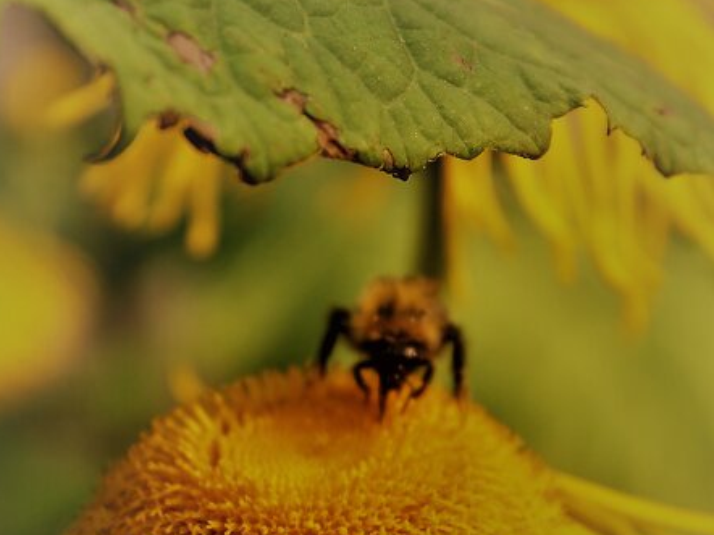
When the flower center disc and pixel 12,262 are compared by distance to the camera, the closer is the flower center disc.
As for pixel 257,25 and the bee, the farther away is the bee.
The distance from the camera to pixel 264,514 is 156 millimeters.
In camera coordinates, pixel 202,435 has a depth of 168 millimeters.
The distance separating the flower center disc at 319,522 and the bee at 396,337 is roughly 26 millimeters.
